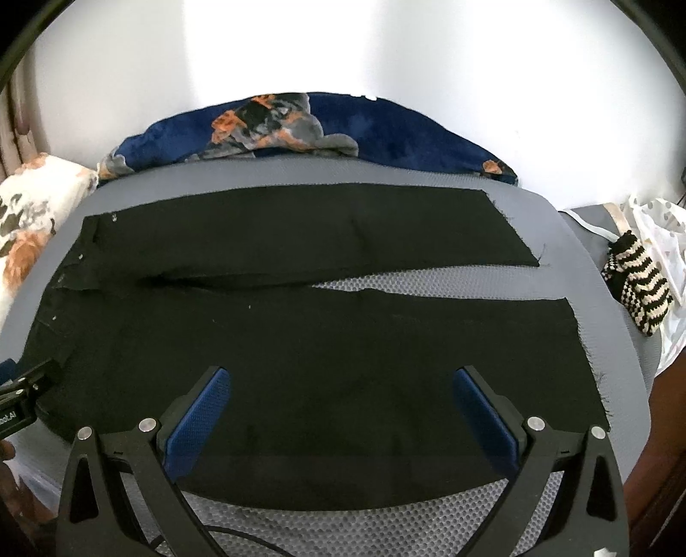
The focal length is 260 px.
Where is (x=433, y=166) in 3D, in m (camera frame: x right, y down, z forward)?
(0.178, -0.238, 0.447)

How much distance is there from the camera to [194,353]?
0.209 m

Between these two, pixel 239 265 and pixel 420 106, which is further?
pixel 420 106

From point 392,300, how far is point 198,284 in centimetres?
20.3

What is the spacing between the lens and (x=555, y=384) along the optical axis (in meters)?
0.196

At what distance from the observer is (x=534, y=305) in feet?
0.861

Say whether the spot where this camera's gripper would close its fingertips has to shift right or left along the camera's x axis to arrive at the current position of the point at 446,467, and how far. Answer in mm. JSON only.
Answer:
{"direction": "right", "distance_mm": 80}

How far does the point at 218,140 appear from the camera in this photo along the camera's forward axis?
0.422 metres

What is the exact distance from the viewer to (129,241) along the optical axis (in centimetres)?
29.0

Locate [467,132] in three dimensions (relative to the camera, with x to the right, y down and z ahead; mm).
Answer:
(287, -357, 469)

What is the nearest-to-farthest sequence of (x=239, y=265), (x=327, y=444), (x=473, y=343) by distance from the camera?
(x=327, y=444) < (x=473, y=343) < (x=239, y=265)

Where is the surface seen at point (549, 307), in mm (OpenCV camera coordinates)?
(267, 22, 262)

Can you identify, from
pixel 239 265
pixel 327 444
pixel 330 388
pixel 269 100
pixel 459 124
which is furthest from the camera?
pixel 459 124

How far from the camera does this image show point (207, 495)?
5.21 inches

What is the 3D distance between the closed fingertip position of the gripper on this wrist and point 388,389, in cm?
9.1

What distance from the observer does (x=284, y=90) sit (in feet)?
1.423

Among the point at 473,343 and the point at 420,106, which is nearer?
the point at 473,343

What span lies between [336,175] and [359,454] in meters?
0.401

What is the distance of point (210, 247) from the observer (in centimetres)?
28.4

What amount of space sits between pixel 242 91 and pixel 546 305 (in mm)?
681

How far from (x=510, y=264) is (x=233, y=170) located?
48.8cm

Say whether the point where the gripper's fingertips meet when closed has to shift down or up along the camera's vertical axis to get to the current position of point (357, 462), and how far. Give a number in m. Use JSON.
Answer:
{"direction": "down", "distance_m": 0.088}

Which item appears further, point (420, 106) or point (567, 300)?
point (420, 106)

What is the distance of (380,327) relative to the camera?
236 mm

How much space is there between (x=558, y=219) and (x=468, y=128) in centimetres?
28.7

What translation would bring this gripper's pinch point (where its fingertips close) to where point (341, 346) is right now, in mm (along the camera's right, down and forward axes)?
(0, 11, 94)

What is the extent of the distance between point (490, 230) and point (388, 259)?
192mm
